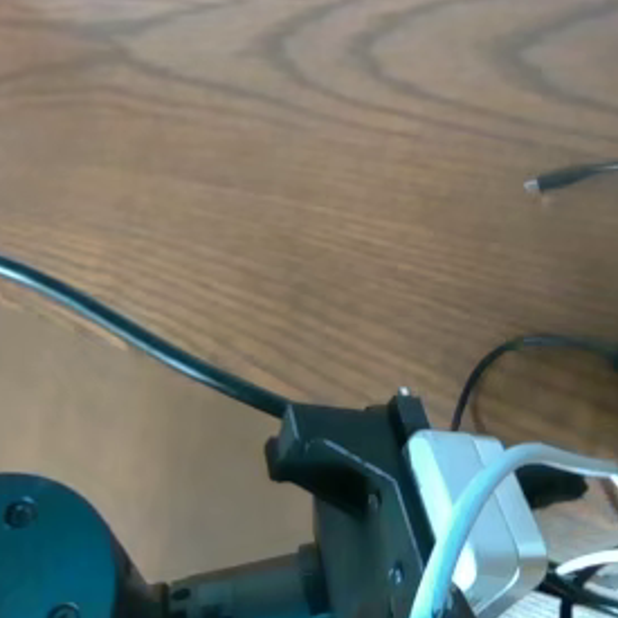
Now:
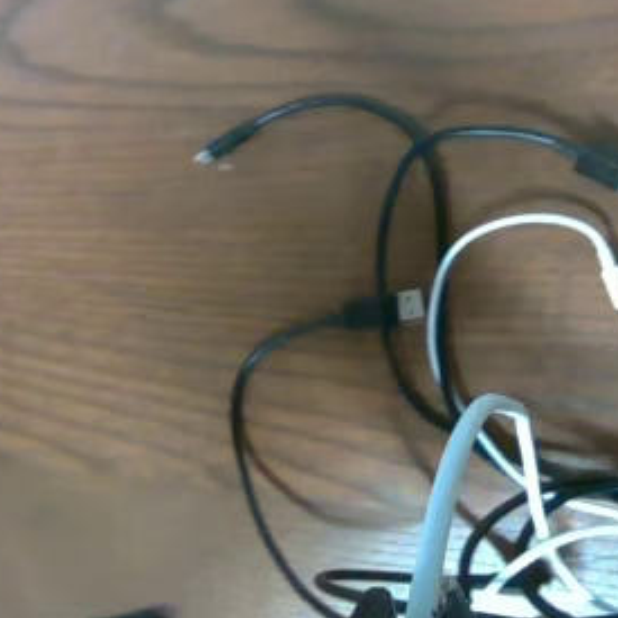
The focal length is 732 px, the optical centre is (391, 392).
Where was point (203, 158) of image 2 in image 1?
[529, 187]
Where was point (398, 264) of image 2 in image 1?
out of view
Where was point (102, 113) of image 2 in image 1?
[438, 128]
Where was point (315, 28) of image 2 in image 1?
out of view
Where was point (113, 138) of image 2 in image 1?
[442, 151]
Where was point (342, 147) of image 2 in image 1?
out of view
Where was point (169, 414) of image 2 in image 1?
[428, 396]
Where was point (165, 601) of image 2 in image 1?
hidden
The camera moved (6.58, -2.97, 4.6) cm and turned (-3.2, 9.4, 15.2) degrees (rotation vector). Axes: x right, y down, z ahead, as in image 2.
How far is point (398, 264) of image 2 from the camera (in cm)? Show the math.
Same point in image 1: out of view, so can't triangulate
Depth by eye ≈ 33.3 cm
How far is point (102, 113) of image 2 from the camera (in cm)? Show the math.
Same point in image 1: (438, 128)
Lens distortion: small
Without the rotation = (438, 128) rotated by (3.2, -9.4, -15.2) degrees = (240, 91)
Shift in x = 240 - 102 = 138 px
Pixels from centre = 240 - 391 = -151 px
Depth = (focal length * move right - pixels from centre * move ahead) / shift = (732 * 6.58 - (-151) * 4.6) / 138 = (4816.56 - (-694.6)) / 138 = 5511.16 / 138 = 39.9 cm
